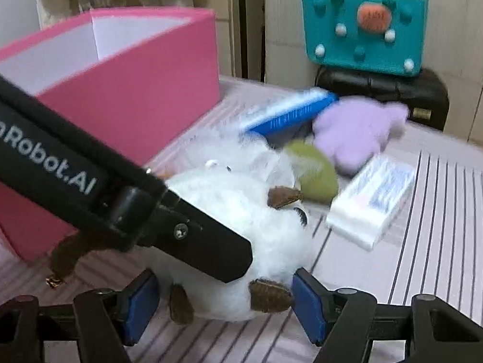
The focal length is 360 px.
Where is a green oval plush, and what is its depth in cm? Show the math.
Position in the image: (318, 181)
Edge pixels: (302, 141), (327, 204)
Apparent size = √((327 - 302)² + (204 - 141)²) = 68 px
Real size ≈ 5.1 cm
Depth = focal length · real size / apparent size = 360 · 5.1 / 68 = 27.0 cm
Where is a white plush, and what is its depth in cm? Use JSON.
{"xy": [233, 199], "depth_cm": 13.6}
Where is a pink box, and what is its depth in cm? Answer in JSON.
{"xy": [134, 77], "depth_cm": 26.5}
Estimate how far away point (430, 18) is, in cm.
76.3
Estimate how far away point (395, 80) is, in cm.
75.2
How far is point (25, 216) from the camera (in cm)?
21.3
